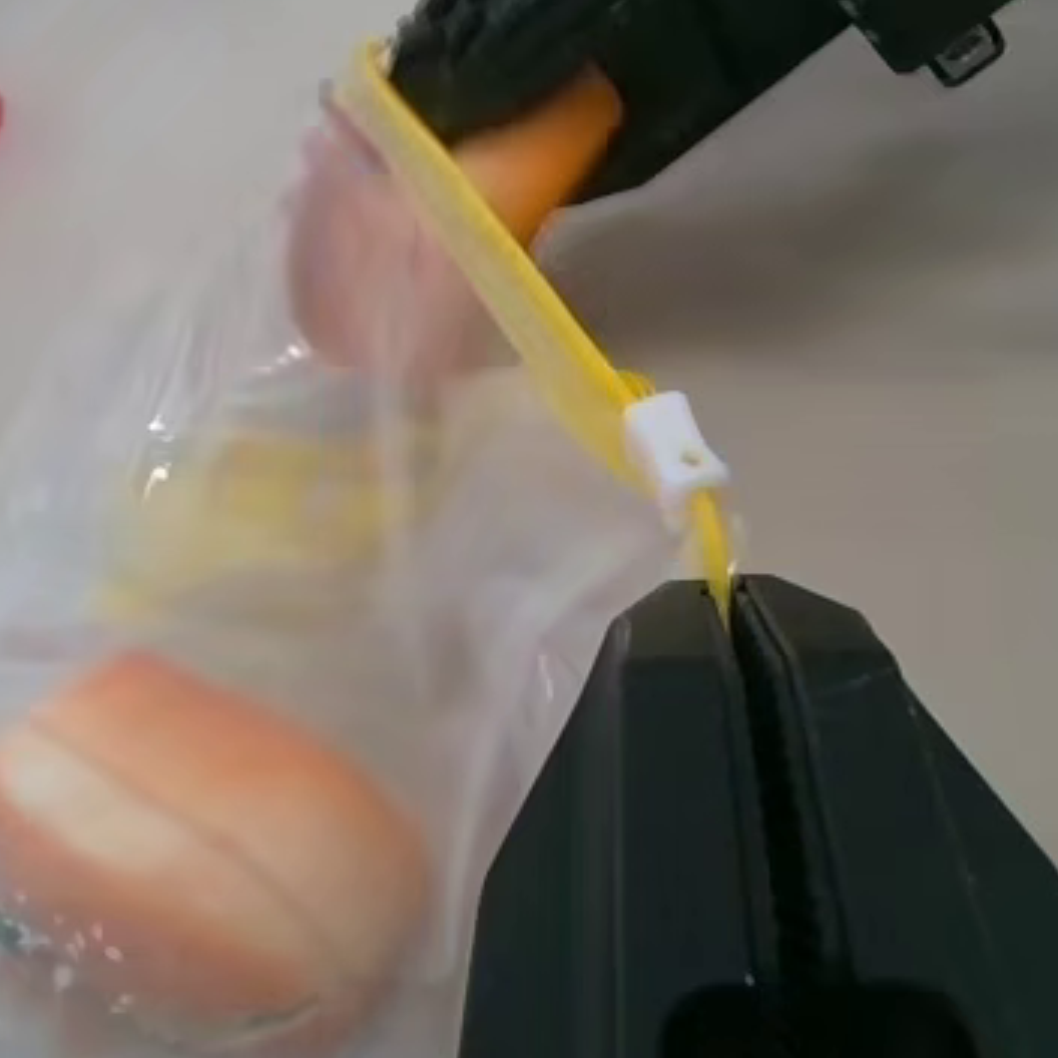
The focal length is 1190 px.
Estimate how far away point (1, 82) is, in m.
0.455
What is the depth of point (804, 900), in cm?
6.4
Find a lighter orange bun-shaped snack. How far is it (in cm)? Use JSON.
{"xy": [208, 873], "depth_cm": 15.3}
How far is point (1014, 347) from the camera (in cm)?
17.5
